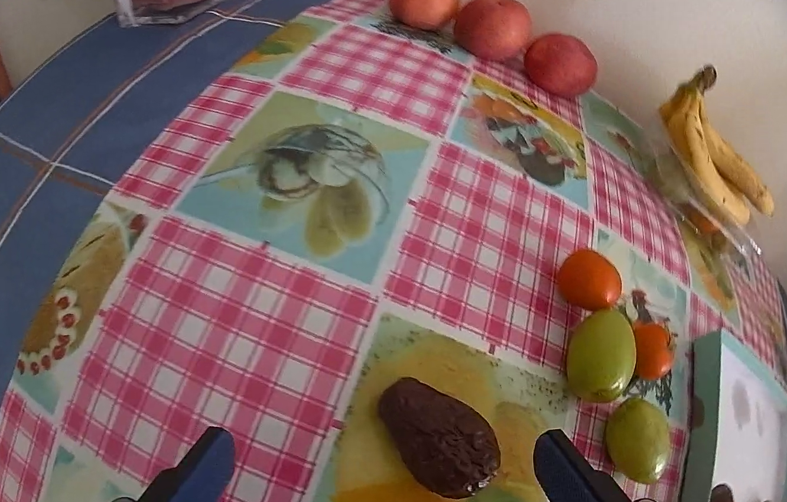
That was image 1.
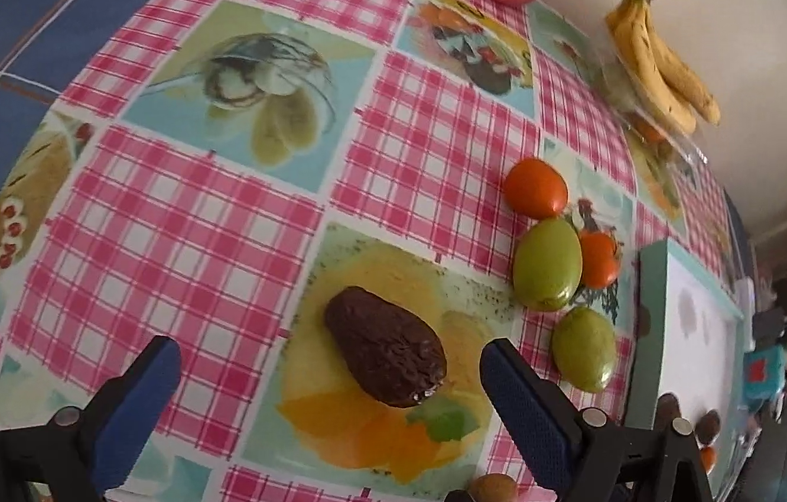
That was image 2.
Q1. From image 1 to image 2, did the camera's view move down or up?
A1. down

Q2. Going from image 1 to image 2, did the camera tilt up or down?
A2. down

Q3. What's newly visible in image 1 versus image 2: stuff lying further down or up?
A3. up

